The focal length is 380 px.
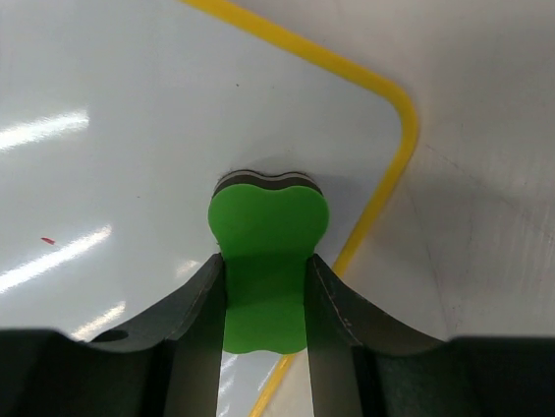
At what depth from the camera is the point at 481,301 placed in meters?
0.138

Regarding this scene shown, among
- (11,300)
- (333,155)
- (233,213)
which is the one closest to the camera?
(233,213)

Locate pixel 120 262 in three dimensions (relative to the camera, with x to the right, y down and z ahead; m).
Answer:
(-0.068, 0.023, 0.164)

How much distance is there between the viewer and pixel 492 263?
0.446 ft

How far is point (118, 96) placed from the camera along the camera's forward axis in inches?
5.60

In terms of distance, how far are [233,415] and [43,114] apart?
175 millimetres

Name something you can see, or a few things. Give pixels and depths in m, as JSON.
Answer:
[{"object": "green eraser", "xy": [267, 225], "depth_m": 0.127}]

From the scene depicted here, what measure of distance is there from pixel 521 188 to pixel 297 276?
8.2 cm

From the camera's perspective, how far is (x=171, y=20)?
0.440 feet

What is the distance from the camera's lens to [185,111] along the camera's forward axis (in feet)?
0.470

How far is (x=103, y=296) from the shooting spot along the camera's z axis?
169mm

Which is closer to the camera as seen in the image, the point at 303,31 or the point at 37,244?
the point at 303,31

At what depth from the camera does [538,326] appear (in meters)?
0.128

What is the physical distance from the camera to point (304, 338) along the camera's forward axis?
14.7cm

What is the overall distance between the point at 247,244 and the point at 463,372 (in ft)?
0.326

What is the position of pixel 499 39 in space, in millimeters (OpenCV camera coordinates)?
(76, -57, 133)

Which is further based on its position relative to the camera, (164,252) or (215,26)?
(164,252)

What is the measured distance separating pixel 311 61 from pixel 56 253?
13.2cm
